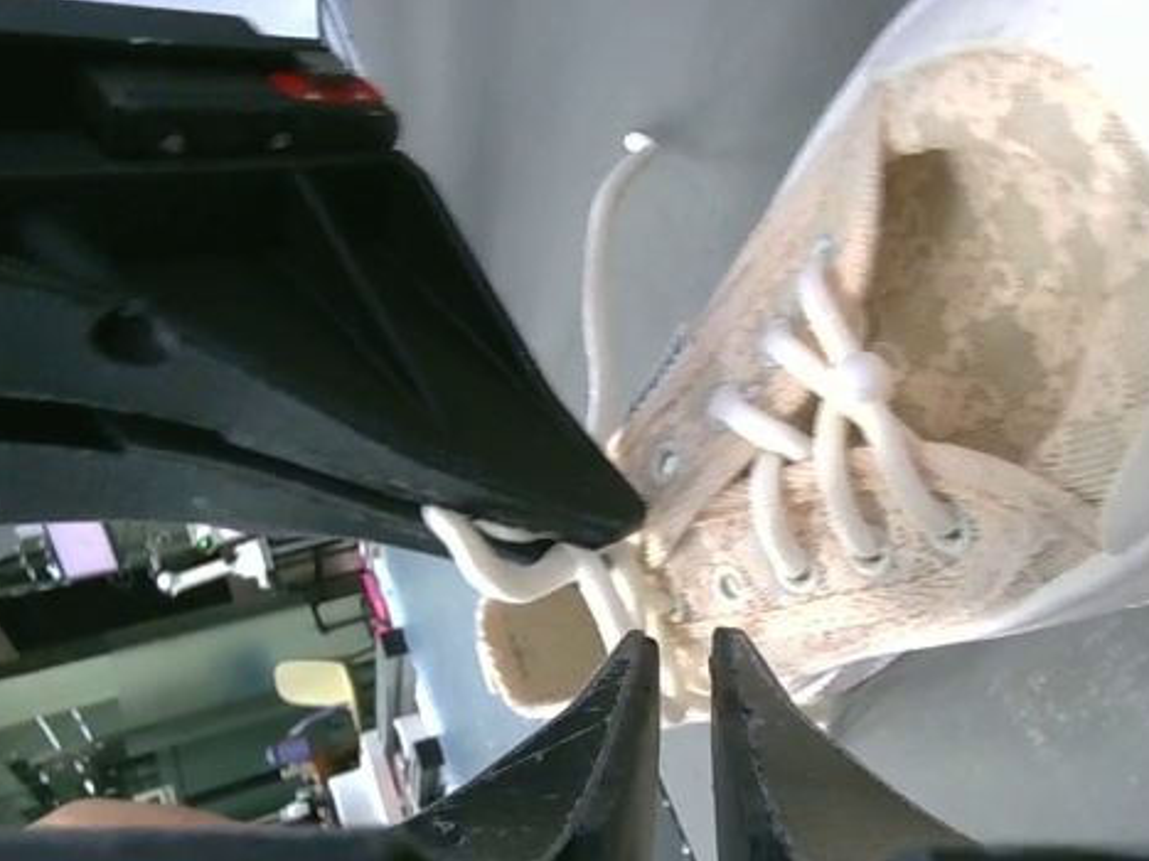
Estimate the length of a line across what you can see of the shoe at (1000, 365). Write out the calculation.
Actual span ≈ 8.8 cm
Edge pixels: (904, 10), (1069, 618)
Span in the image = √((1069 - 904)² + (618 - 10)²) = 630 px
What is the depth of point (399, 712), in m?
1.047
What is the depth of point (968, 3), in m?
0.117
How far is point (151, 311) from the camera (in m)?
0.125
